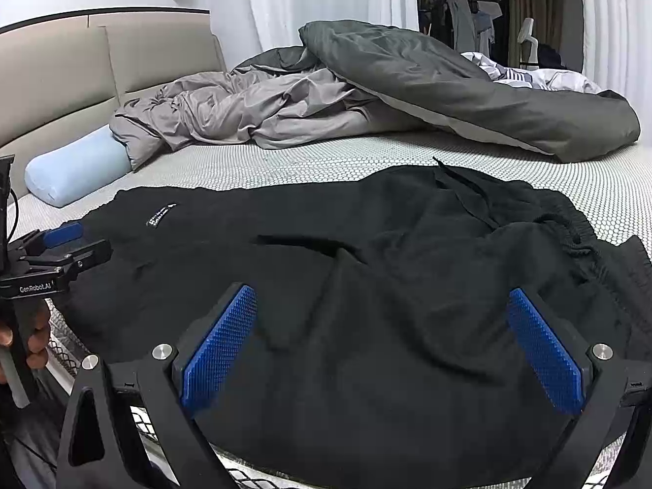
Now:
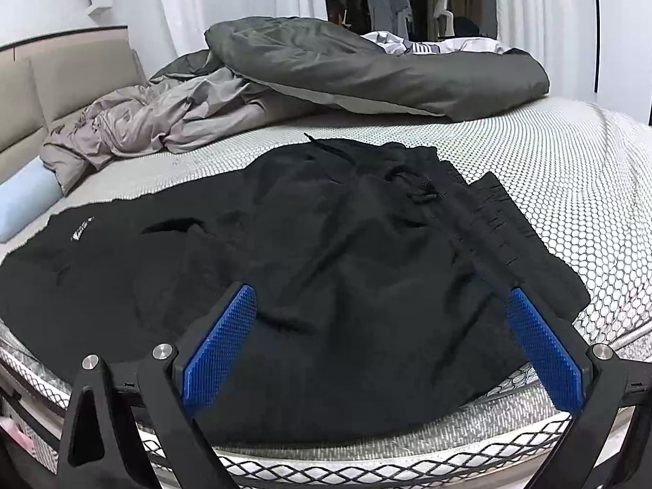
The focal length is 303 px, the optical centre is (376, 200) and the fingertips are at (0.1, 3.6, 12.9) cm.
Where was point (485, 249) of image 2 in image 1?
[636, 310]
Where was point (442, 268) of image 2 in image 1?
[608, 328]
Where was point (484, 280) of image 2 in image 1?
[639, 341]
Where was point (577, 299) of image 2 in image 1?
out of view
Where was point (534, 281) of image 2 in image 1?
out of view
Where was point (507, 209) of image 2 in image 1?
[649, 273]
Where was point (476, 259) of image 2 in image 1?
[632, 320]
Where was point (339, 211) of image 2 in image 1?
[519, 260]
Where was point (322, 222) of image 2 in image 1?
[496, 268]
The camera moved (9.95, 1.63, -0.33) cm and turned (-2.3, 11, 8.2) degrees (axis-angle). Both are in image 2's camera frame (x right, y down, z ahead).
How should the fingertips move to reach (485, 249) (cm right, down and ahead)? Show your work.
In image 1: (636, 310)
Lens distortion: too large to triangulate
Depth ≈ 19.1 cm
Right of the camera ≈ 7.2 cm
Down from the camera ≈ 3.3 cm
Offset = (right, down, depth) - fingertips = (7.2, 3.3, 19.1) - (0.1, 3.6, 12.9) = (7.1, -0.3, 6.2) cm
Between the fingers? no
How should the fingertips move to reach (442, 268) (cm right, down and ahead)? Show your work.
In image 1: (608, 328)
Lens distortion: too large to triangulate
Depth ≈ 18.2 cm
Right of the camera ≈ 4.1 cm
Down from the camera ≈ 4.3 cm
Offset = (right, down, depth) - fingertips = (4.1, 4.3, 18.2) - (0.1, 3.6, 12.9) = (4.0, 0.7, 5.3) cm
Between the fingers? no
